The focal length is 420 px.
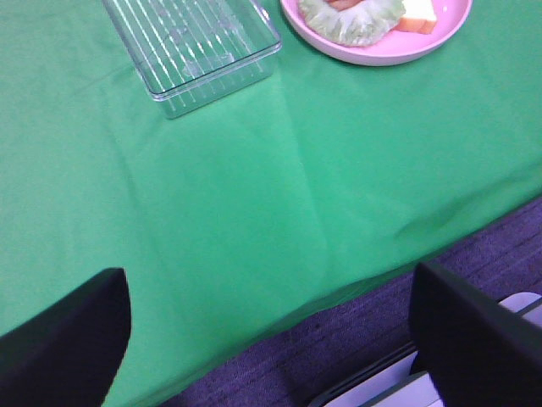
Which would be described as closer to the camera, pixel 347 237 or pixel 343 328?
pixel 347 237

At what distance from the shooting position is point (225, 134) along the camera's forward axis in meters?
0.408

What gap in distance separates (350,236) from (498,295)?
0.993m

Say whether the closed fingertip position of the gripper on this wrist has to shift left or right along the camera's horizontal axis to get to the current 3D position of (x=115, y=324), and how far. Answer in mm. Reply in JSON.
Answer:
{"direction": "left", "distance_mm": 40}

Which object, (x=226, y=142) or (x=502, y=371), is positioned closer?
(x=502, y=371)

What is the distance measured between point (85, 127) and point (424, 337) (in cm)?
37.7

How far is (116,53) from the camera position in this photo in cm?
43.8

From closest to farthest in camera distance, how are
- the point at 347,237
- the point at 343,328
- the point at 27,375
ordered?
the point at 27,375, the point at 347,237, the point at 343,328

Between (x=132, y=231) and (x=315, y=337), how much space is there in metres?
0.839

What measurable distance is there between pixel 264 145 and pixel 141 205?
12.7 cm

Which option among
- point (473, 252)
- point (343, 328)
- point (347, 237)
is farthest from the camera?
point (473, 252)

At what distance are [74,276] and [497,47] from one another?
18.91 inches

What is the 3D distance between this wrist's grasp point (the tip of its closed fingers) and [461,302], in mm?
51

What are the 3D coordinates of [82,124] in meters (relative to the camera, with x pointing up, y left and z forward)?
(0.058, 0.180, 0.406)

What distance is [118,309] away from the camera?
110 mm

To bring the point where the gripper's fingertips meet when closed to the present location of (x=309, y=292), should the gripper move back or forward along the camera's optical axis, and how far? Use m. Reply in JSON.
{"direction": "forward", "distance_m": 0.234}

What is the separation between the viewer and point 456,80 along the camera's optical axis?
44.1 centimetres

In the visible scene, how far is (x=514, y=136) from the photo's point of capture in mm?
420

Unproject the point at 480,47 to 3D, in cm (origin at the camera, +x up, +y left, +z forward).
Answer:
(14.9, -22.9, 45.8)

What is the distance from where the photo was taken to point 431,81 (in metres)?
0.439

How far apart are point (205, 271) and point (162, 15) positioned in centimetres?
28.4

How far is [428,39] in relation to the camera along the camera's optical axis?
449 mm

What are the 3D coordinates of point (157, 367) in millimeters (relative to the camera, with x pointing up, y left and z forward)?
(-142, 87, 328)

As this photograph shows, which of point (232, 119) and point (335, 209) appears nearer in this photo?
point (335, 209)

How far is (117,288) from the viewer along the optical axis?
10.9cm

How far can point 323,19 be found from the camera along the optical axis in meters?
0.437

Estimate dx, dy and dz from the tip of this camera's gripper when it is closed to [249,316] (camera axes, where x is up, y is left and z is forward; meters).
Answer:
(-0.077, 0.017, 0.224)
